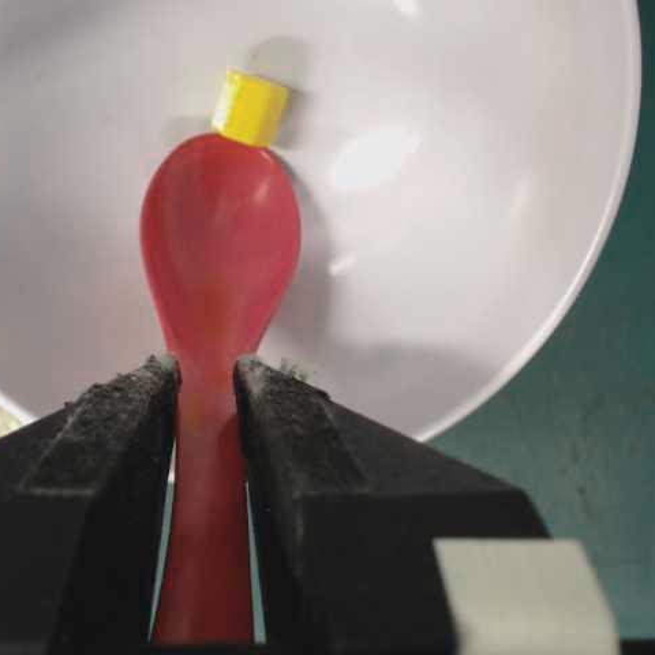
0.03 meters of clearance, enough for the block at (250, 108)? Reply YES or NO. YES
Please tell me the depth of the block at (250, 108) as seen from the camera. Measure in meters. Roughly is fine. 0.20 meters
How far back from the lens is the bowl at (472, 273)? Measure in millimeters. 193 millimeters
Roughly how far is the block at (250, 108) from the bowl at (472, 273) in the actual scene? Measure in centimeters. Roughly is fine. 6 centimeters
